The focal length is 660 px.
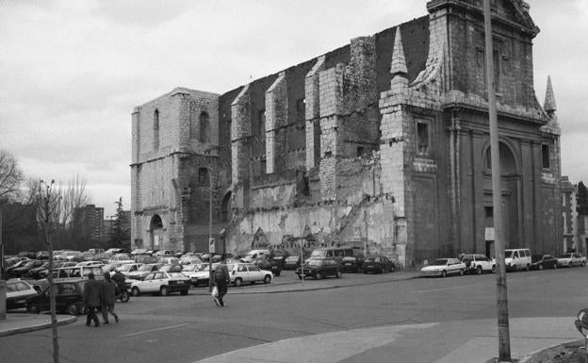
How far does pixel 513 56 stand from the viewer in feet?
167

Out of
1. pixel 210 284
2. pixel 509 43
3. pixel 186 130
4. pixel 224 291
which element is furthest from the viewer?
pixel 186 130

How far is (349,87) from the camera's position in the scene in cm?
5178

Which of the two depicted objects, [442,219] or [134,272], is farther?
[442,219]

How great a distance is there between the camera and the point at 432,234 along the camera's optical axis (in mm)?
43656

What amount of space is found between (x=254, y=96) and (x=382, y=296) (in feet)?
150

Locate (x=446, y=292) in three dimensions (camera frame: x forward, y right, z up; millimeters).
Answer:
(25562, 5854, -4277)

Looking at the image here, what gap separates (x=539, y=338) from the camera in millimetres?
13531

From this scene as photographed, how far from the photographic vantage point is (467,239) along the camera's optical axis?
44.4 metres

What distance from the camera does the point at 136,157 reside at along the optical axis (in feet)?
252

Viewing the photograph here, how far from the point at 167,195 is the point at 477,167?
36.3 meters

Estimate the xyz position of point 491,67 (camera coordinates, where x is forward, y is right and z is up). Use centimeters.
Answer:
(1197, 356, 205)

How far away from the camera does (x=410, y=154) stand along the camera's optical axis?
43.0 m

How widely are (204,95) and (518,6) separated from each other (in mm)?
35047

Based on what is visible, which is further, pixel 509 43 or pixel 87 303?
pixel 509 43

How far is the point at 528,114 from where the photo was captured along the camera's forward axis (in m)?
50.7

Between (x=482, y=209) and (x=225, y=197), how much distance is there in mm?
31442

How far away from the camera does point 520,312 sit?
61.4 feet

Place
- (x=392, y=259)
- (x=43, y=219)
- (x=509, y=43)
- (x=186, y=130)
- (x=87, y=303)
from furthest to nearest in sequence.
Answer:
(x=186, y=130) → (x=509, y=43) → (x=392, y=259) → (x=87, y=303) → (x=43, y=219)

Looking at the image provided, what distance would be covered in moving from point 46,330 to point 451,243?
104 ft

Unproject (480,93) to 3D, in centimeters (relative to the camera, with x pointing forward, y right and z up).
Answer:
(4716, 1321, 622)

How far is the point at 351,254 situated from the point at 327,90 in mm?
14120
